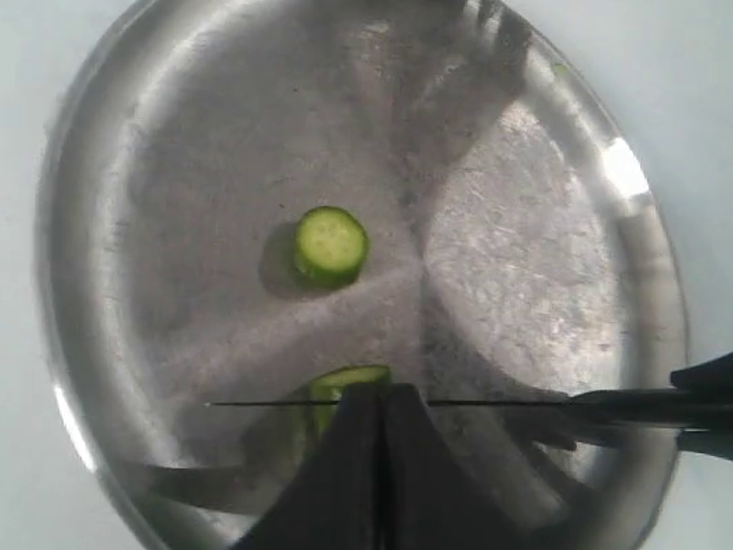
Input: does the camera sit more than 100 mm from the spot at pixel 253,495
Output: Yes.
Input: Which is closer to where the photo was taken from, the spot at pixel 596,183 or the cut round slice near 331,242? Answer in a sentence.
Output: Between the cut round slice near 331,242 and the spot at pixel 596,183, the nearer to the camera turns out to be the cut round slice near 331,242.
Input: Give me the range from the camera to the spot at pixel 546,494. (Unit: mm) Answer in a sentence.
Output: In camera coordinates, the spot at pixel 546,494 has a depth of 243 mm.
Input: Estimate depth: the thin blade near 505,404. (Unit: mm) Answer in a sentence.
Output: The range from the camera to the thin blade near 505,404 is 249 mm.
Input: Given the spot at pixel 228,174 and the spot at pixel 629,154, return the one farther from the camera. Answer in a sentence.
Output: When the spot at pixel 228,174 and the spot at pixel 629,154 are compared by camera distance, the farther is the spot at pixel 629,154.
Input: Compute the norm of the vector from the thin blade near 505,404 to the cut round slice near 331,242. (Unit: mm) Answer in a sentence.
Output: A string stretched from the thin blade near 505,404 to the cut round slice near 331,242 would measure 88 mm.
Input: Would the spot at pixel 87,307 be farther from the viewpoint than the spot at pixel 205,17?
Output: No.
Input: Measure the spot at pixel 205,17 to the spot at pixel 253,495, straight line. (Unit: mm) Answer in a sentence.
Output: The direct distance between the spot at pixel 205,17 and the spot at pixel 253,495 works out to 157 mm.
